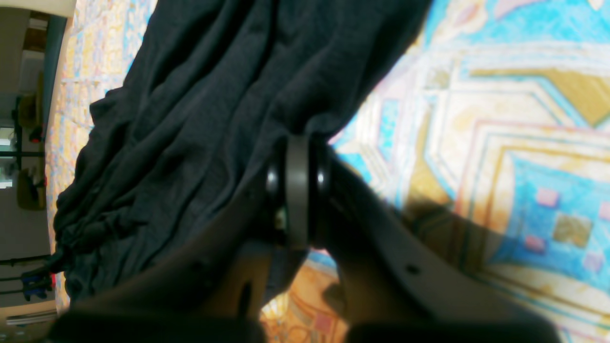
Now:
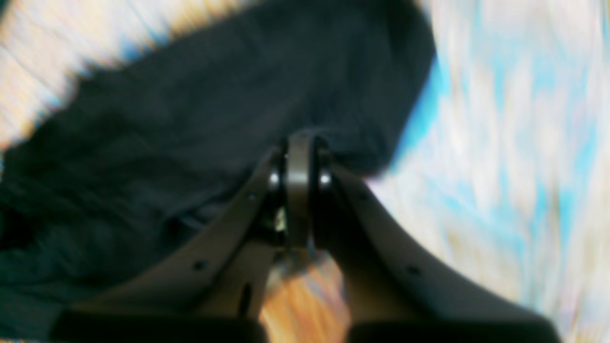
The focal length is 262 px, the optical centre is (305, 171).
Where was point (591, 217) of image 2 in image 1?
out of view
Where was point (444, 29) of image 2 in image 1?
out of view
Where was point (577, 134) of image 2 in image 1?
out of view
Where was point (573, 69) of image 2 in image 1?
out of view
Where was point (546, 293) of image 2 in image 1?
out of view
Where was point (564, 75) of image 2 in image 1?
out of view
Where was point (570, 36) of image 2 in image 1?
out of view
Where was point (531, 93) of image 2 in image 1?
out of view
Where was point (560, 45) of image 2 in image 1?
out of view
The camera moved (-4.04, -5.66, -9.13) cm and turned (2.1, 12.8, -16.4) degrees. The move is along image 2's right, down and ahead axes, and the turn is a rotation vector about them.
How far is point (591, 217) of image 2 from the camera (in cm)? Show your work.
Same point in image 1: out of view, so can't triangulate
Depth ≈ 13.0 cm
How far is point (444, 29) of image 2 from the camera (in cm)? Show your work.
Same point in image 1: out of view, so can't triangulate
Depth ≈ 16.7 cm
